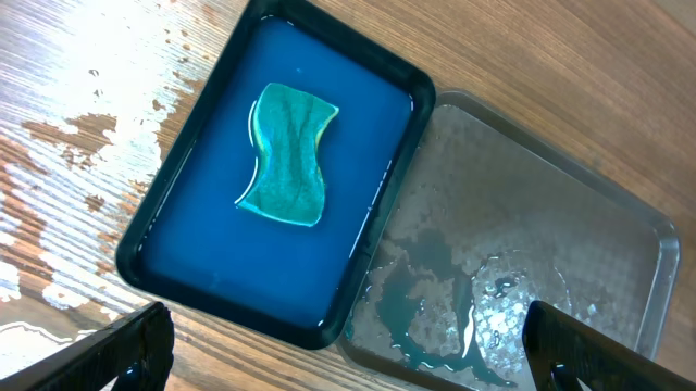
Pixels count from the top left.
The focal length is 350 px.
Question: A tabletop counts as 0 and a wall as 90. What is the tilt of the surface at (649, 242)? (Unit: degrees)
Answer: 1

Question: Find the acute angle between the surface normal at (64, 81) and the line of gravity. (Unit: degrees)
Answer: 0

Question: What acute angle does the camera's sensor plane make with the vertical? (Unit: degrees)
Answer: 74

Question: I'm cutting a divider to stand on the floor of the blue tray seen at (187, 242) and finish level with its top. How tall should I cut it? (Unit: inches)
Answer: 1.1

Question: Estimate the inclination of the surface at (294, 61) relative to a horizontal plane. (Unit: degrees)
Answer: 1

